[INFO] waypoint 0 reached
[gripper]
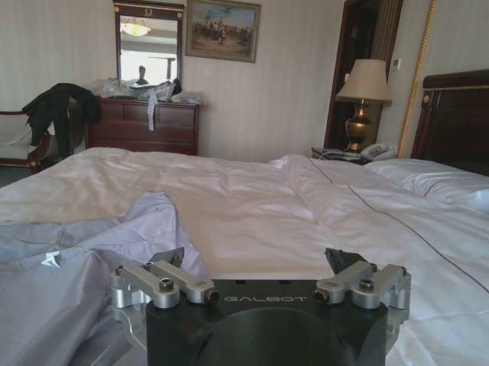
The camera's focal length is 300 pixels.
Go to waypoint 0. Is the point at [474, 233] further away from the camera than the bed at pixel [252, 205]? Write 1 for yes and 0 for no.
0
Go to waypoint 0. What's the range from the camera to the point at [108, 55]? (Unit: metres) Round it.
3.3 m
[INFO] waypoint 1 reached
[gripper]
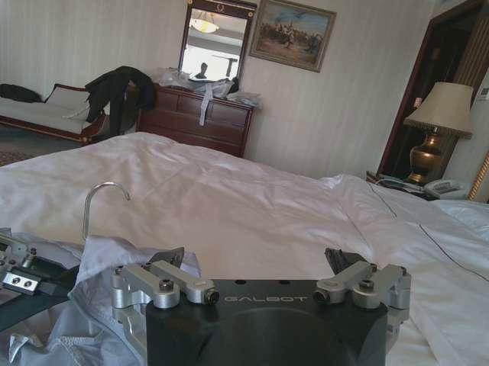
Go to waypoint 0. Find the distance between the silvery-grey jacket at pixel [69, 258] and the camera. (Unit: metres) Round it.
0.6 m
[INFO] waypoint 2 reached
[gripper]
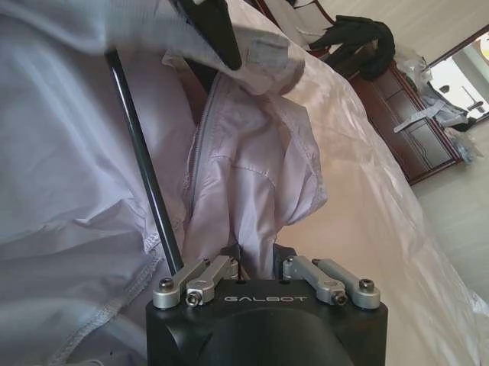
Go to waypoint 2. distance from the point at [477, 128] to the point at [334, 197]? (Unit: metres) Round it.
3.0 m
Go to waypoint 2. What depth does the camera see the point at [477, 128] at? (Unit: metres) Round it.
2.7 m
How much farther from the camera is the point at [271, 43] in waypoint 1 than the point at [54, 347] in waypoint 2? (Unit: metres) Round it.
3.1 m
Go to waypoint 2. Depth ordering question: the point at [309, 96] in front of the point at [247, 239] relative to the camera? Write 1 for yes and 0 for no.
0
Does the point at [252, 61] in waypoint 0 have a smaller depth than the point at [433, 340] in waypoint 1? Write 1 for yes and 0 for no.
0
